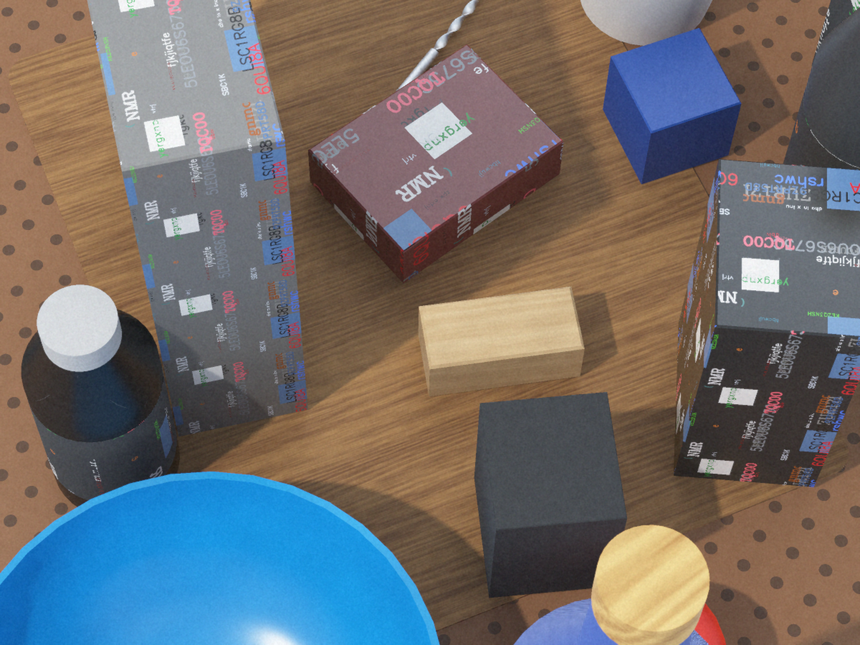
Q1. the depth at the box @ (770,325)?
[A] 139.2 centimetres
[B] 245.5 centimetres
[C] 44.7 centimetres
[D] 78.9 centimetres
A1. D

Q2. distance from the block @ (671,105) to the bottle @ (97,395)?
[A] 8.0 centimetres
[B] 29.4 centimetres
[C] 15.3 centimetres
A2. B

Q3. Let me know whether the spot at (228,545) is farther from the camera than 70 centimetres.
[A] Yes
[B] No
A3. A

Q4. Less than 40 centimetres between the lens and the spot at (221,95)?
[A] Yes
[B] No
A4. B

